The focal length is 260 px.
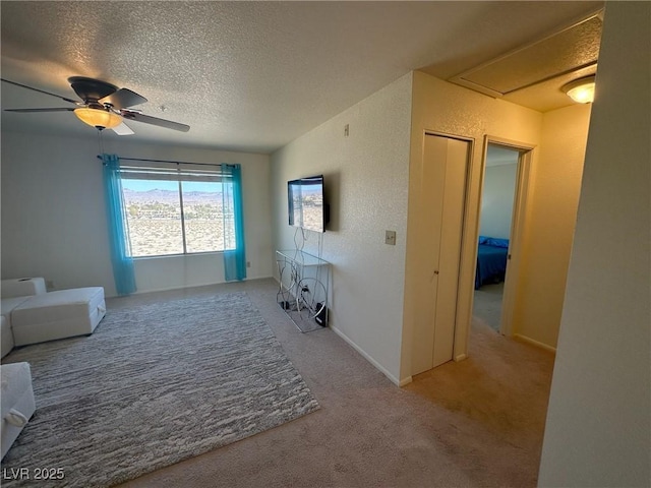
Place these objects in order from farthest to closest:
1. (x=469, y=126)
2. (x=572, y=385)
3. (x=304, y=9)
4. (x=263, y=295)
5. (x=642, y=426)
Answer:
1. (x=263, y=295)
2. (x=469, y=126)
3. (x=304, y=9)
4. (x=572, y=385)
5. (x=642, y=426)

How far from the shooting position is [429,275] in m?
2.17

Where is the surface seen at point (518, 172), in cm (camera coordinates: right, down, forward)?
(202, -75, 273)

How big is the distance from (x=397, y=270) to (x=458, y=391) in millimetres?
1072

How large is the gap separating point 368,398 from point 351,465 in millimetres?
550

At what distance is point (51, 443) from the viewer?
5.23 ft

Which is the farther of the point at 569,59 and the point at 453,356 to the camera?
the point at 453,356

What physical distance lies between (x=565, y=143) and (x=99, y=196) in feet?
19.3

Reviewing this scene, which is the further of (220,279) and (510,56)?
(220,279)

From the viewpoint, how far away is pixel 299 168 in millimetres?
3701

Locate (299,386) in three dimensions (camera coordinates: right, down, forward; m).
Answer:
(-0.21, 1.15, 2.09)

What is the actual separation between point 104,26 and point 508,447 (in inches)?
130

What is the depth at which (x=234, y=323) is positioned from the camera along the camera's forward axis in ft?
10.5

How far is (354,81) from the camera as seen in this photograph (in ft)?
6.45

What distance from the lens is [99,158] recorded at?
12.6ft

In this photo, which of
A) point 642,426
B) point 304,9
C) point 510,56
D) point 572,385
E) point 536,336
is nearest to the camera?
point 642,426

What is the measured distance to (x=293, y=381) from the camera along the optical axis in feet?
7.06

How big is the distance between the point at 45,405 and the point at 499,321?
4.40 metres

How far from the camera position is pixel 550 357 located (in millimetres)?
2543

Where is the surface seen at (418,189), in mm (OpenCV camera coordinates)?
(697, -407, 1947)

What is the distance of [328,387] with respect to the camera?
82.5 inches

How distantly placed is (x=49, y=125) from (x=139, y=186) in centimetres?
121

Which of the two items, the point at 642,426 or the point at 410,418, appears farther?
the point at 410,418
